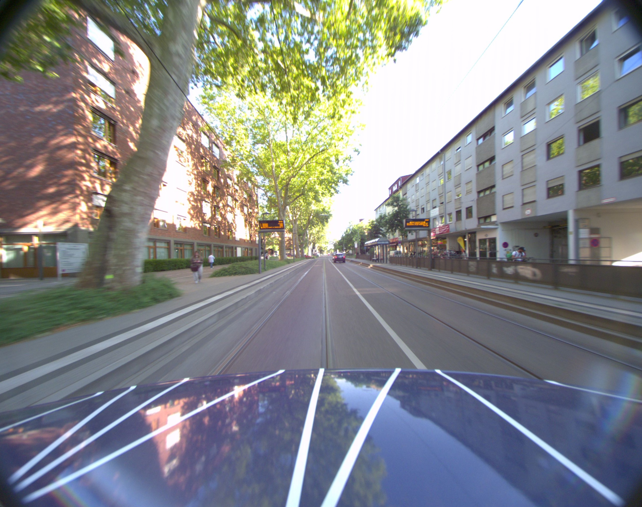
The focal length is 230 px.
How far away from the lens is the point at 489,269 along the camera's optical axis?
982cm

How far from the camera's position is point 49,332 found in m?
3.88

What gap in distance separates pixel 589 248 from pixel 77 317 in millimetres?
24261

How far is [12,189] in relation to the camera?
49.0 ft

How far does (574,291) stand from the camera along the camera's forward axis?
21.4 feet

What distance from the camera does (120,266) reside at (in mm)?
5380

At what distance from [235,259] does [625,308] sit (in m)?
38.0

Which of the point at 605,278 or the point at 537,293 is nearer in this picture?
the point at 605,278

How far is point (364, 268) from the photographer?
2274 centimetres

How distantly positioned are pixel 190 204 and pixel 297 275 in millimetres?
19635

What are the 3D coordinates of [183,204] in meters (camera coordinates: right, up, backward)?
(-16.25, 5.99, -26.33)

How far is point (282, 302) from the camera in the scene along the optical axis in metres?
8.00

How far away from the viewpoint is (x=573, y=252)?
1475 cm

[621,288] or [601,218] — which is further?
[601,218]

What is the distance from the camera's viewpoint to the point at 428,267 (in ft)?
52.2

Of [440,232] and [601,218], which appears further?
[440,232]

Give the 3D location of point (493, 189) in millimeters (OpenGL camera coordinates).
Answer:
(16597, 6458, -21881)

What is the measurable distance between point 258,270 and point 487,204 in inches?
892

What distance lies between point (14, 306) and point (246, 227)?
150ft

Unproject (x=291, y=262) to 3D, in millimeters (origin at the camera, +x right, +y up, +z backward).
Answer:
(-4377, -868, -32483)

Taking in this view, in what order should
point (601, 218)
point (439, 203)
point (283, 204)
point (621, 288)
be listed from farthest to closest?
point (439, 203), point (283, 204), point (601, 218), point (621, 288)

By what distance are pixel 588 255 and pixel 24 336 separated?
80.9 ft

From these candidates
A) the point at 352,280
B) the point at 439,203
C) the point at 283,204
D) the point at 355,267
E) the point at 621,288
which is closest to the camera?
the point at 621,288
